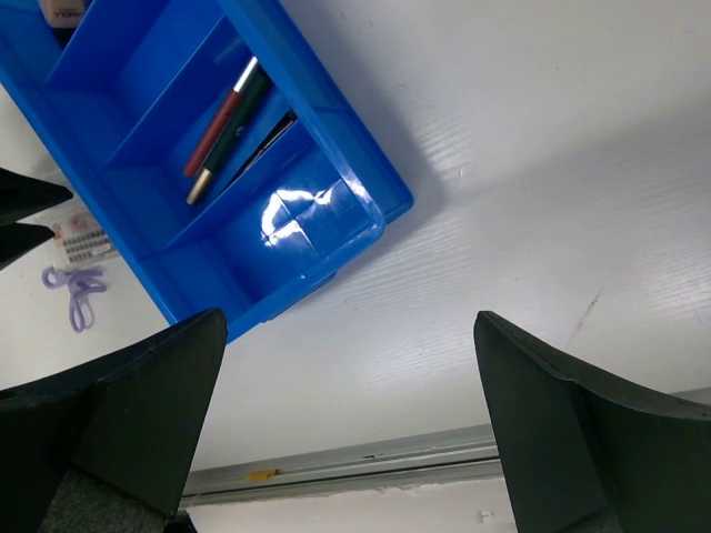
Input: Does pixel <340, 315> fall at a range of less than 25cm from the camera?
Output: No.
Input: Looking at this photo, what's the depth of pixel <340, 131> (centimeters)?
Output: 28.3cm.
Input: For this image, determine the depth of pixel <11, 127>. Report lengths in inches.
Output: 18.2in.
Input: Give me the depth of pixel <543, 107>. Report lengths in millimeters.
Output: 278mm.
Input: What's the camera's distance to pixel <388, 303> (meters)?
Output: 0.357m.
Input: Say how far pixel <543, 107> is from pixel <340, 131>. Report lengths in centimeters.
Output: 13.2cm.
